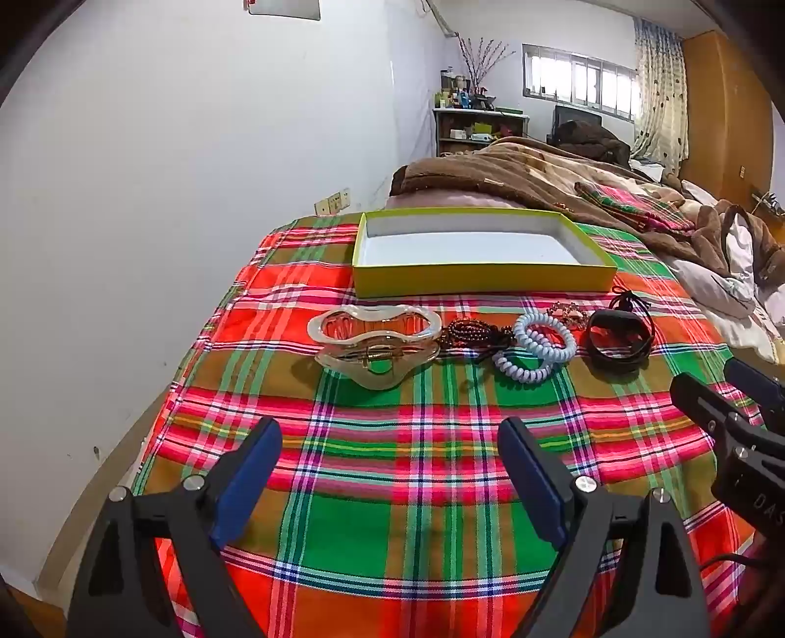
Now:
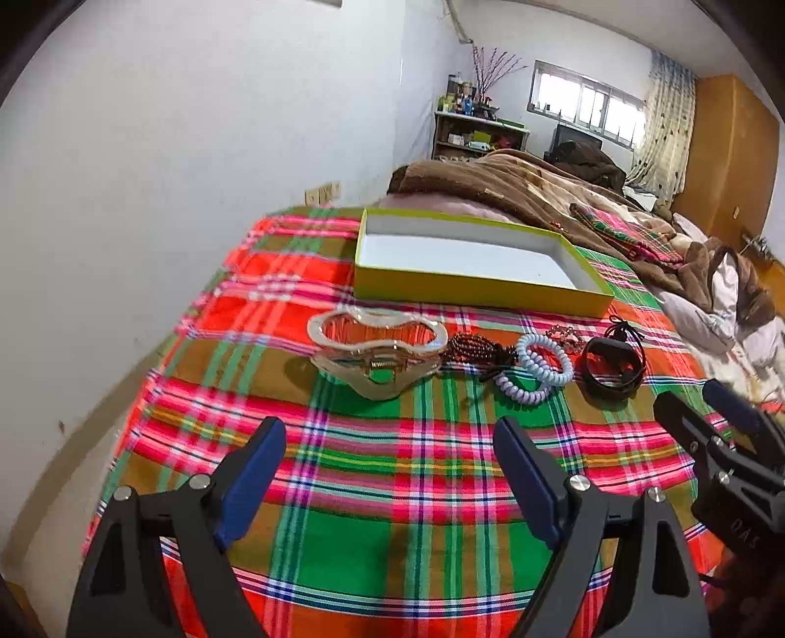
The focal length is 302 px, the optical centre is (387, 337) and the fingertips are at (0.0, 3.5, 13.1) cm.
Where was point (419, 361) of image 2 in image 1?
[417, 350]
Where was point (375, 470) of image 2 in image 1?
[377, 456]
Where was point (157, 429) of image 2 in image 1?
[179, 433]
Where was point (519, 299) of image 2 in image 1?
[520, 281]
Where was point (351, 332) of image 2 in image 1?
[350, 328]
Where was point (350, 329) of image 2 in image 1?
[348, 326]
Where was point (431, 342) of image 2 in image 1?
[425, 330]
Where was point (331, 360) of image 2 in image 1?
[334, 357]
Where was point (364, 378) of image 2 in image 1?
[364, 370]
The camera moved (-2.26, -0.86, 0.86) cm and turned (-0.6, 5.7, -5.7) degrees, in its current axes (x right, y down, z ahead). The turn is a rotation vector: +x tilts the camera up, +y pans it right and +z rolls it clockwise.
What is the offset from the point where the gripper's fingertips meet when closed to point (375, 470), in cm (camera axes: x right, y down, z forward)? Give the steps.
Same point in image 1: (377, 456)
Lens distortion: small
With the camera's turn undone = (377, 456) rotated by (0.6, -5.7, 5.7) degrees = (335, 450)
Shift in x = 335 - 375 = -40 px
Pixels from centre = 335 - 387 = -52 px
Depth = (focal length × move right - pixels from centre × move ahead) / shift = (302 × (-2.26) - (-52) × 0.86) / (-40) = (-682.52 - (-44.72)) / (-40) = -637.8 / (-40) = 15.9 cm
Right of the camera ≈ -0.7 cm
Down from the camera ≈ 7.5 cm
Offset = (right, down, depth) - fingertips = (-0.7, 7.5, 15.9) - (0.0, 3.5, 13.1) = (-0.7, 4.0, 2.8) cm
Is that point where the fingertips would close? no
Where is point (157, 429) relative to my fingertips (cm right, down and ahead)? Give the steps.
Same point in image 1: (179, 433)
Lens distortion: too large to triangulate
Estimated depth ≈ 15.0 cm
Right of the camera ≈ -15.2 cm
Down from the camera ≈ 6.1 cm
Offset = (right, down, depth) - fingertips = (-15.2, 6.1, 15.0) - (0.0, 3.5, 13.1) = (-15.2, 2.6, 1.9) cm
Is that point where the fingertips would close? no
